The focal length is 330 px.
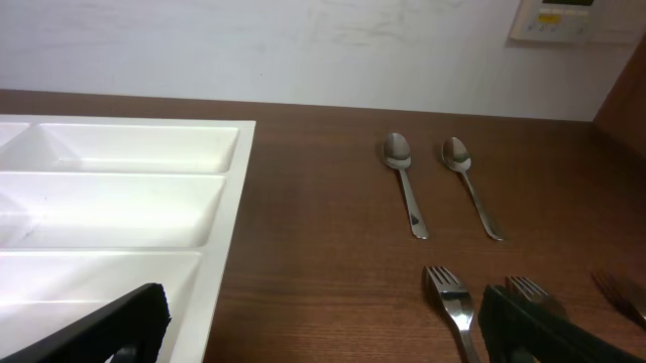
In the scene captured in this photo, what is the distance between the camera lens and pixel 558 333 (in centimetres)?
6.5

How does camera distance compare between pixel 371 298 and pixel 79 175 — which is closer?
pixel 371 298

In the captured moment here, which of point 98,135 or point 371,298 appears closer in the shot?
point 371,298

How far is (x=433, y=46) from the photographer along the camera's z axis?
57.3 cm

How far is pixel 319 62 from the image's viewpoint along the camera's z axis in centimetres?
58.0

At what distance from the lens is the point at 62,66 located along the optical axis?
56.6 cm

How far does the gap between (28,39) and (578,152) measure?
929mm

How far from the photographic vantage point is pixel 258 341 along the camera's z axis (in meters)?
0.245

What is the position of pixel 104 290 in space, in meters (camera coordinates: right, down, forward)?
(-0.173, 0.089, 0.260)

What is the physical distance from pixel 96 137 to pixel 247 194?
20.4 cm

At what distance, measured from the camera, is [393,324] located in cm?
26.4

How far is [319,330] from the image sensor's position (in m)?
0.256

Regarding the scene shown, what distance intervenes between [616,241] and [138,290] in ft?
1.546

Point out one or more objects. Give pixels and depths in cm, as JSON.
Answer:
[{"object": "fork", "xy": [451, 301], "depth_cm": 26.8}]

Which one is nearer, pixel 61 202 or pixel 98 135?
pixel 61 202

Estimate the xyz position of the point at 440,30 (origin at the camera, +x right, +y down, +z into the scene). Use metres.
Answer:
(0.207, -0.257, 0.559)

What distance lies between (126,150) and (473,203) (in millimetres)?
441

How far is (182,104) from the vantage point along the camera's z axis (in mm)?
581
